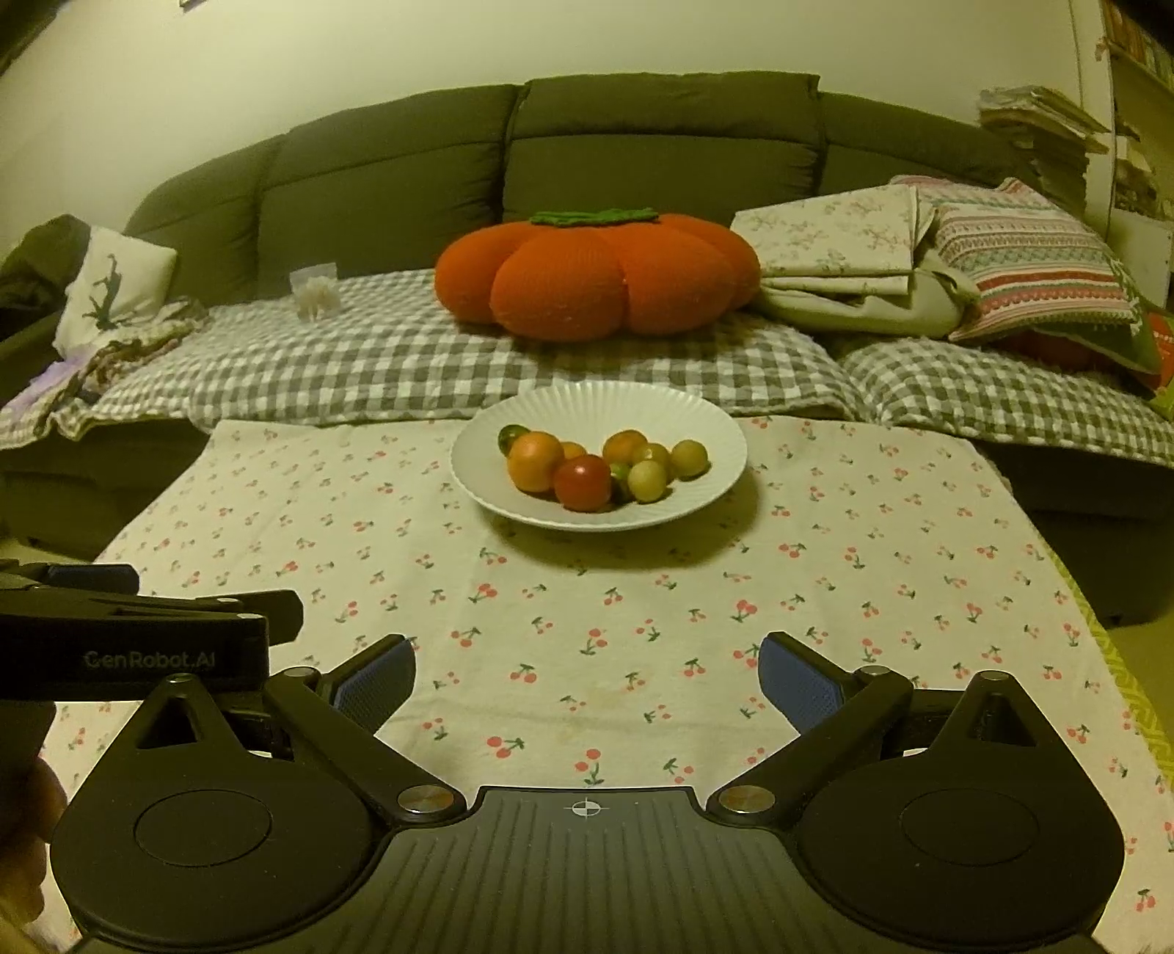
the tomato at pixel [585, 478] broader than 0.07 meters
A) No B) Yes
A
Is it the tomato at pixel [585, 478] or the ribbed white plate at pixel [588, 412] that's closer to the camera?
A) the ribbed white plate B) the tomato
B
